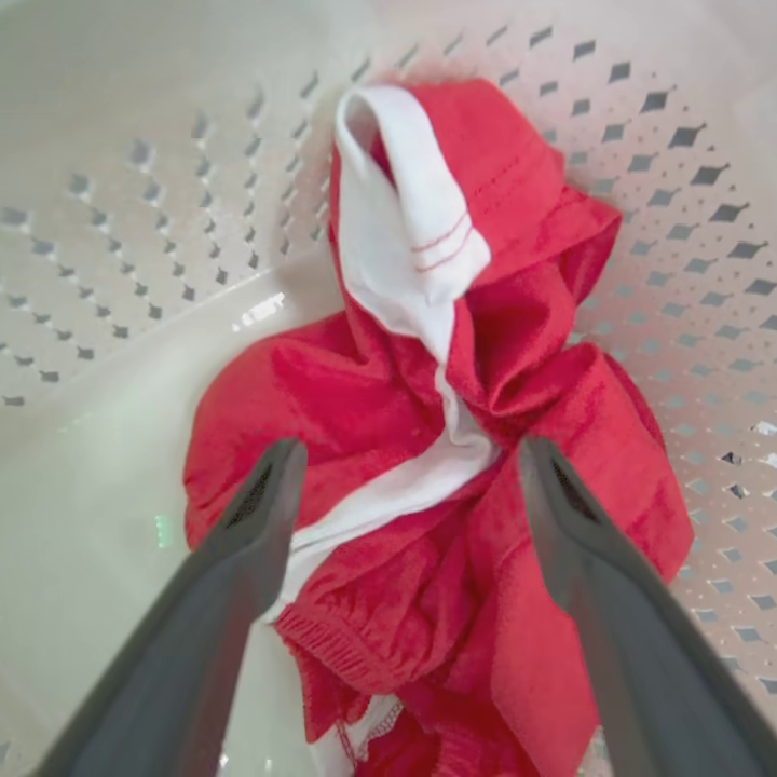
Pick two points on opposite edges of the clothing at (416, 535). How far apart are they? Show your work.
Physical size: about 19.7 cm
Opposite edges: (323, 736), (578, 189)
Size in the image = sqrt((578 - 323)^2 + (736 - 189)^2) = 604 px
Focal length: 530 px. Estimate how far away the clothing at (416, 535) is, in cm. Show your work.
Depth = focal length * physical size / size in the image = 530 * 19.7 / 604 = 17.3 cm
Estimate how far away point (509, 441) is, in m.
0.158
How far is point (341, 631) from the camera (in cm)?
16.4
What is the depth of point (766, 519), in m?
0.181
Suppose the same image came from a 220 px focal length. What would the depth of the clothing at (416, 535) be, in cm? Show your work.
Depth = focal length * physical size / size in the image = 220 * 19.7 / 604 = 7.2 cm
